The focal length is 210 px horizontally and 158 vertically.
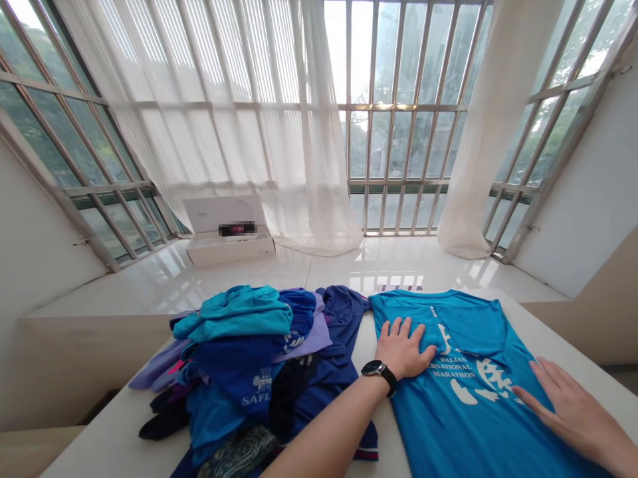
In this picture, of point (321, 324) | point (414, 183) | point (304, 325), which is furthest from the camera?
point (414, 183)

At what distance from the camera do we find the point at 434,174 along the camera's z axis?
40.37 inches

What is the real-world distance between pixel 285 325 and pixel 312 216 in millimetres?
791

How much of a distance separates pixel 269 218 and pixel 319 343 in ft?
3.185

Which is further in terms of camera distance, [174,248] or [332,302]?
[174,248]

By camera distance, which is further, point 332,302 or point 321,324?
point 332,302

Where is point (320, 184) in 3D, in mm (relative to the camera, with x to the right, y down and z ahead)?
(11, -359, 1027)

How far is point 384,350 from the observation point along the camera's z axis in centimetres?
40.6

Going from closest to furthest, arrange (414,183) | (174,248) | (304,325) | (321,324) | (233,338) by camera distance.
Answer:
(233,338) < (304,325) < (321,324) < (414,183) < (174,248)

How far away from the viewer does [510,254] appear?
80.9 centimetres

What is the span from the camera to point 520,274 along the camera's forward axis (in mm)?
759

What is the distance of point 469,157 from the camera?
83.4 cm

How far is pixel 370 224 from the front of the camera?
1213mm

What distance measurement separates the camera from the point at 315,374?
0.379 m

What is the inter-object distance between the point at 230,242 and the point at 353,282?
35.26 inches

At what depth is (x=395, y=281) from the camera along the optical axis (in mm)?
1496

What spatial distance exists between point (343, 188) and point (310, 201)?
0.187 meters

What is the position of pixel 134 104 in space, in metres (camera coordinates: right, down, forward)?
(-0.713, -0.698, 0.920)

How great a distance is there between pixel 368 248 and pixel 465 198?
2.159ft

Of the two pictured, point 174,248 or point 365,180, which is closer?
point 365,180

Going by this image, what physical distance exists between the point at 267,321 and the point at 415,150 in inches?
44.85

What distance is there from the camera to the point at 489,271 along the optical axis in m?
0.937

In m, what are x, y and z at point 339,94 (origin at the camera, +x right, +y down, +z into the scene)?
(0.091, -0.804, 0.855)
